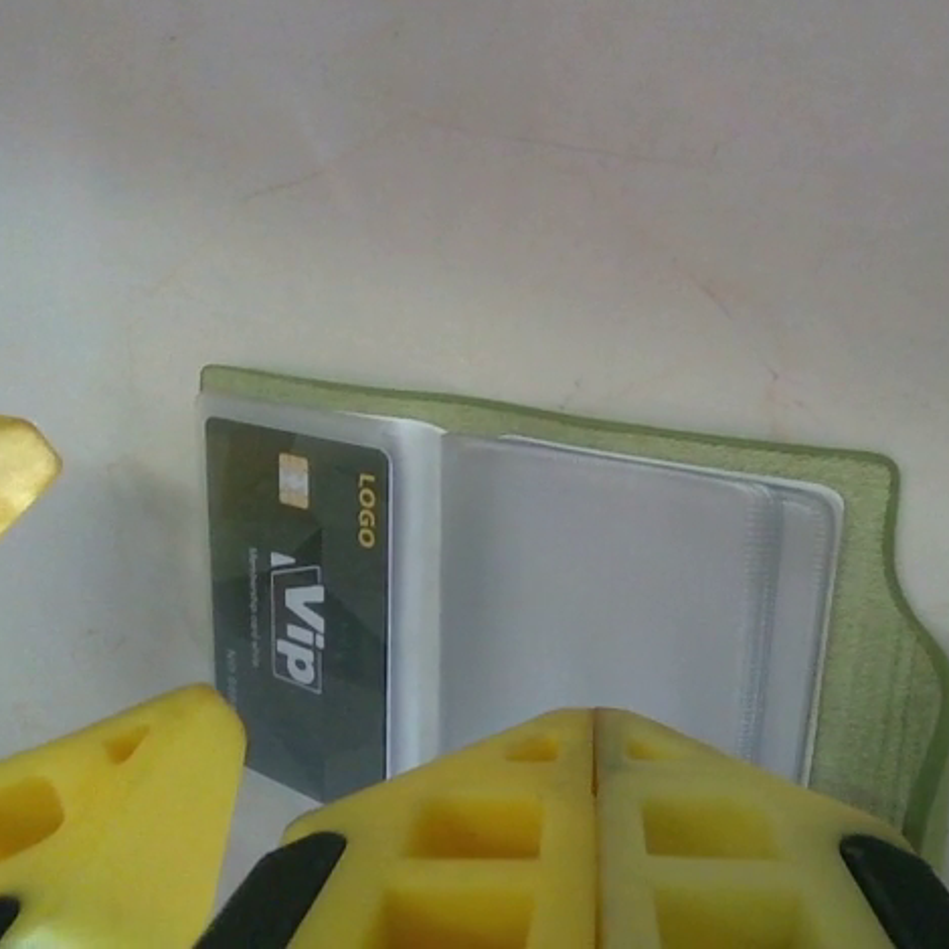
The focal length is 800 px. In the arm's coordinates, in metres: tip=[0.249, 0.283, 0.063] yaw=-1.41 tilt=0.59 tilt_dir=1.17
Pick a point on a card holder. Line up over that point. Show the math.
Card holder: at (860, 585)
Going straight down, the gripper lands at: (735, 619)
Error right in the picture ≈ 0.020 m
Error up in the picture ≈ 0.010 m
Picture right, in the arm's axes = (cos(yaw), sin(yaw)) = (cos(-1.41), sin(-1.41)) = (0.160, -0.987)
Picture up, in the arm's axes = (-sin(yaw), cos(yaw)) = (0.987, 0.160)
Move = error right · picture right + error up · picture up = 0.020 · (0.160, -0.987) + 0.010 · (0.987, 0.160) = (0.013, -0.018) m
Target = tip + move = (0.249, 0.283) + (0.013, -0.018) = (0.262, 0.265) m
Distance to move = √(0.013² + (-0.018)²) = 0.022 m
Lined up before moving (within 0.02 m)? 0.022 ≥ 0.02, so no
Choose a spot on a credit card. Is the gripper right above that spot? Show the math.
Credit card: at (300, 585)
Going straight down, the gripper lands at: (735, 619)
Error right in the picture ≈ -0.093 m
Error up in the picture ≈ -0.005 m (measured in the arm's xy plane; from this camera angle, the point appears above the landing spot)
Picture right, in the arm's axes = (cos(yaw), sin(yaw)) = (cos(-1.41), sin(-1.41)) = (0.160, -0.987)
Picture up, in the arm's axes = (-sin(yaw), cos(yaw)) = (0.987, 0.160)
Move = error right · picture right + error up · picture up = -0.093 · (0.160, -0.987) + (-0.005) · (0.987, 0.160) = (-0.020, 0.091) m
Target = tip + move = (0.249, 0.283) + (-0.020, 0.091) = (0.229, 0.374) m
Distance to move = √((-0.020)² + 0.091²) = 0.093 m
Lined up (within 0.02 m)? 0.093 ≥ 0.02, so no
